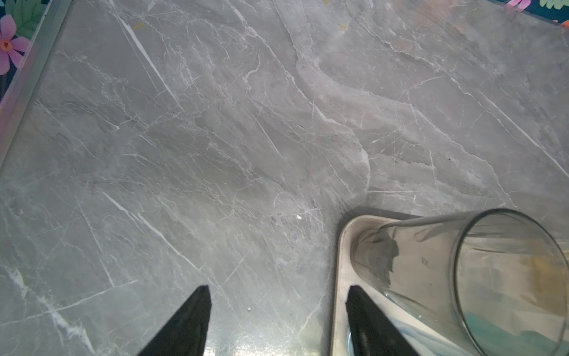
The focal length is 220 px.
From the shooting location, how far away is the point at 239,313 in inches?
8.84

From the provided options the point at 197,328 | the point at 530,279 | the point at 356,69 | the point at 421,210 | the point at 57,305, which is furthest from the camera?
the point at 356,69

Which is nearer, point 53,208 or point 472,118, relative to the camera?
point 53,208

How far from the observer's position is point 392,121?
0.984 feet

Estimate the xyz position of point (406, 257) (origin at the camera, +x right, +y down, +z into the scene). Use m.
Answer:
(0.089, 0.054, 0.160)

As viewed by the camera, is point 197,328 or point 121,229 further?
point 121,229

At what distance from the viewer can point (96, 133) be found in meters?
0.228

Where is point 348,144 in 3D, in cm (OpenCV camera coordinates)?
(8.2, -4.1, 28.1)

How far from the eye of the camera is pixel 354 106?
0.962 feet

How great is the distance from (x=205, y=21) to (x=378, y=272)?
13.22 inches

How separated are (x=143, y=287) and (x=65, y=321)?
69mm

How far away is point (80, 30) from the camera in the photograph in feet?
0.800

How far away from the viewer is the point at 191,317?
7.5 cm

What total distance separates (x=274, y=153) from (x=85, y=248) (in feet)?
0.689

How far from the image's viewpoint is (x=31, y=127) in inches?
8.58

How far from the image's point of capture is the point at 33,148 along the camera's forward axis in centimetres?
21.5

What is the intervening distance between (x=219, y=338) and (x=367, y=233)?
0.181m

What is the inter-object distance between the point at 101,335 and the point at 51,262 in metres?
0.080

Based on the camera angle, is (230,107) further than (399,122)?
No

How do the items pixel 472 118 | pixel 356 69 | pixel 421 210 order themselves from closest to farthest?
pixel 421 210
pixel 356 69
pixel 472 118

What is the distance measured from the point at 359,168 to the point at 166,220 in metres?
0.232

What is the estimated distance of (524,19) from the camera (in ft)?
1.273

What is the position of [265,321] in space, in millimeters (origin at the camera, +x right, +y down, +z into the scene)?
(-20, 140, 228)
